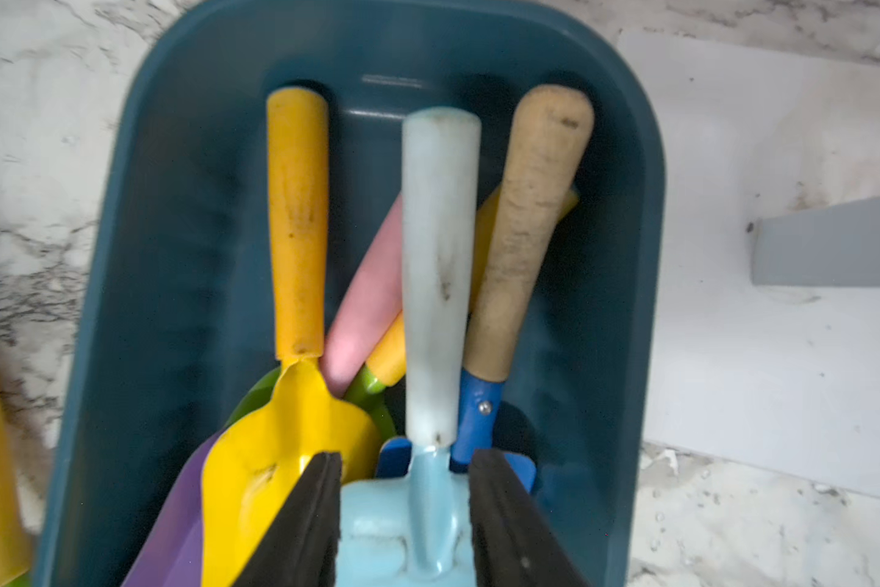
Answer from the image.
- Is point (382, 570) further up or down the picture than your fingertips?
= down
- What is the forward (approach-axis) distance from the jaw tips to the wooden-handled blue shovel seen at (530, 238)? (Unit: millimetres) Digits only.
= 52
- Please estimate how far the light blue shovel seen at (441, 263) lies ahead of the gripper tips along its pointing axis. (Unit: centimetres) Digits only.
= 5
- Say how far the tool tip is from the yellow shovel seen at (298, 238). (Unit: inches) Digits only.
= 3
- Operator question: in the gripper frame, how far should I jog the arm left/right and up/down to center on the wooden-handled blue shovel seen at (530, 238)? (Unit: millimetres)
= right by 41 / up by 33
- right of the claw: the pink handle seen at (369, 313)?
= nope
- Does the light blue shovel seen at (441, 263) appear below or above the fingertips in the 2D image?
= above
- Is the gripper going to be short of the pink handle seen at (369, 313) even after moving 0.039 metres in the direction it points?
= yep
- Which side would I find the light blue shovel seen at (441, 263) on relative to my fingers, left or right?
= right
